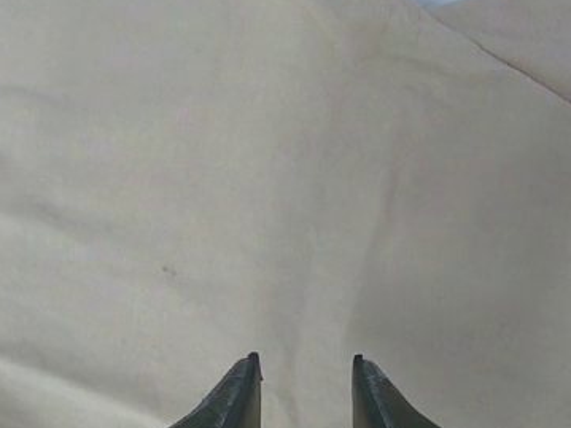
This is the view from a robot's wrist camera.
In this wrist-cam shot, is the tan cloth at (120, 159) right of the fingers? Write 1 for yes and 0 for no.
0
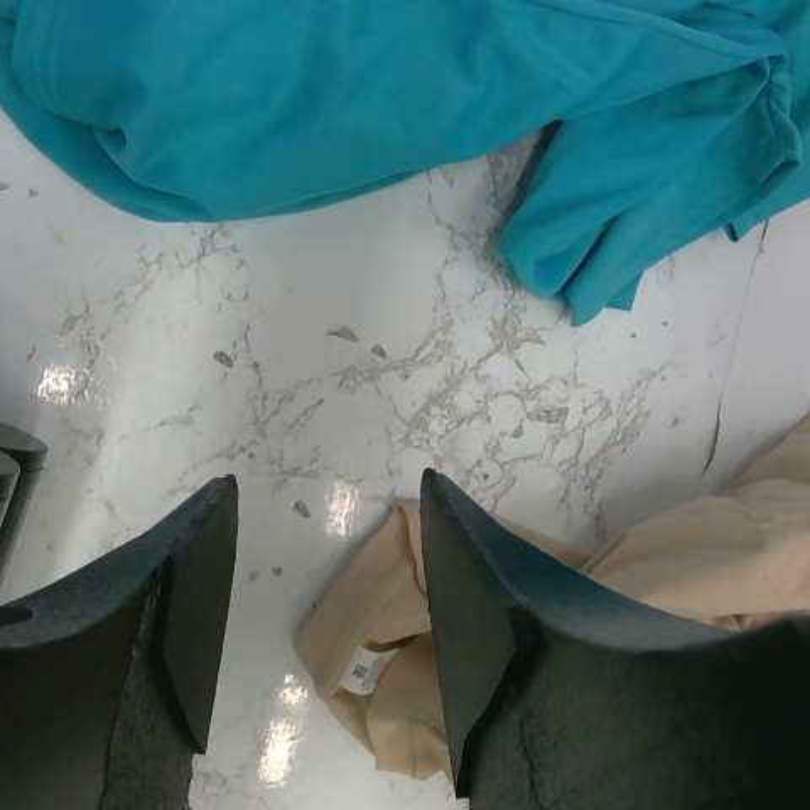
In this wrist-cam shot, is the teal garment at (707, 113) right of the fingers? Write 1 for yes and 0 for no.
1
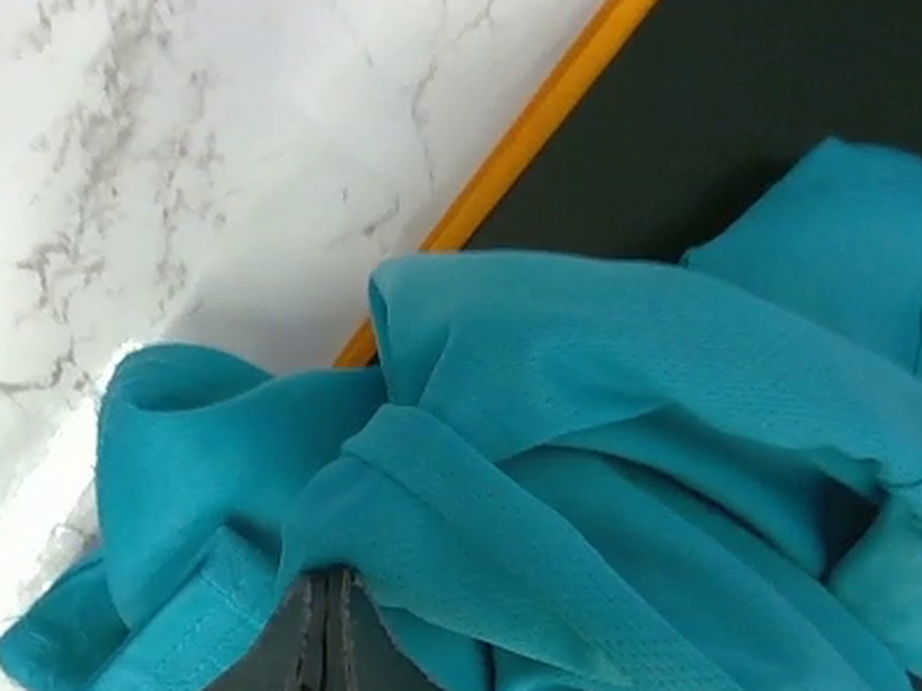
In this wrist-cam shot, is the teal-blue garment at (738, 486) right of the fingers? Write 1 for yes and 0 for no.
1
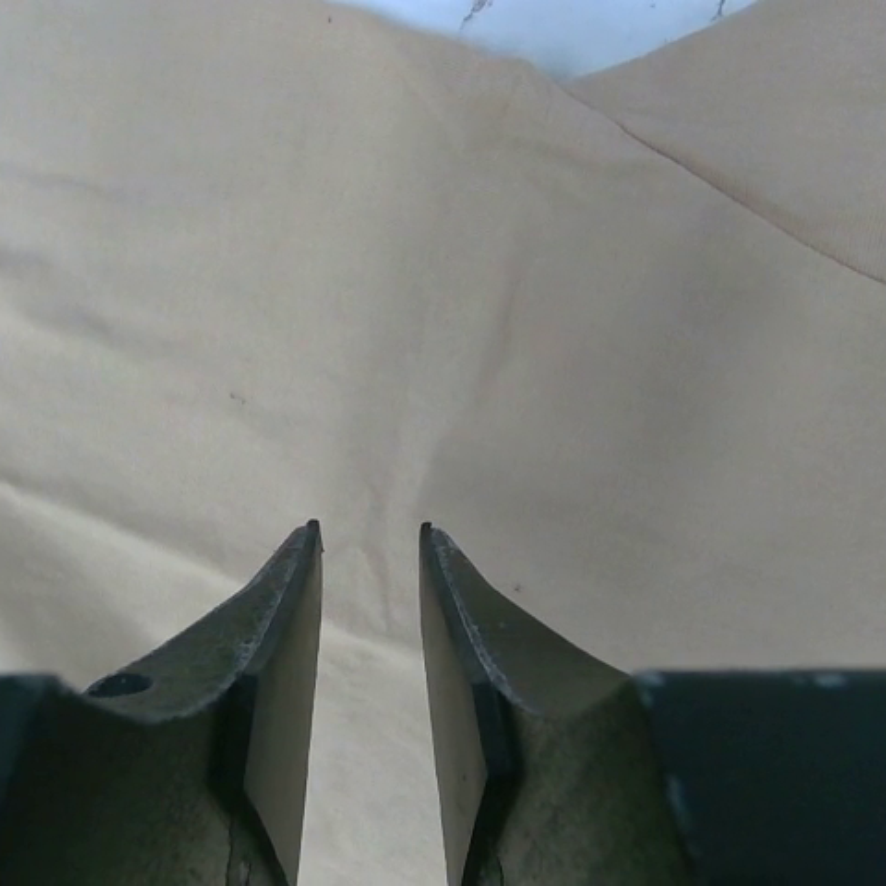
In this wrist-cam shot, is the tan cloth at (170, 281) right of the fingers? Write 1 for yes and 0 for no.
0
